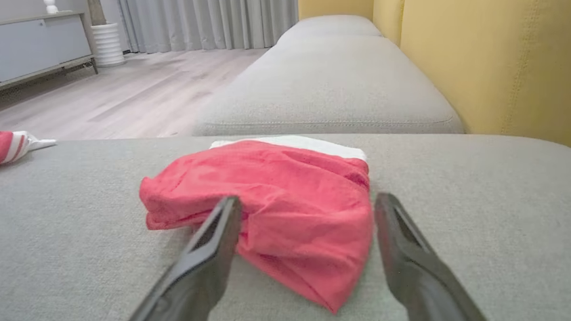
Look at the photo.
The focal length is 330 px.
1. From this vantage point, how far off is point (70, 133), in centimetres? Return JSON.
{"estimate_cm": 167.1}
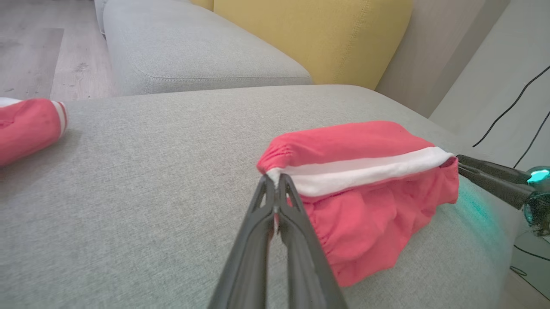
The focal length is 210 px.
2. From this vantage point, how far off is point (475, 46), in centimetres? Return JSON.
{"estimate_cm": 76.6}
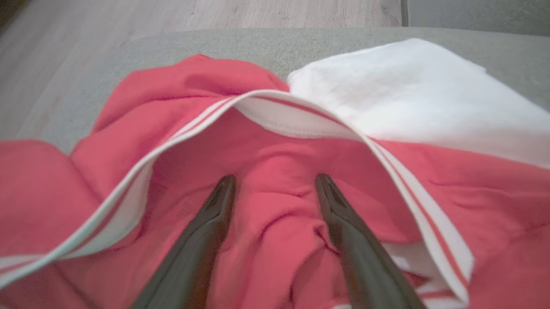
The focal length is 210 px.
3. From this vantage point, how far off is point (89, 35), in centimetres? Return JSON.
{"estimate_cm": 76.4}
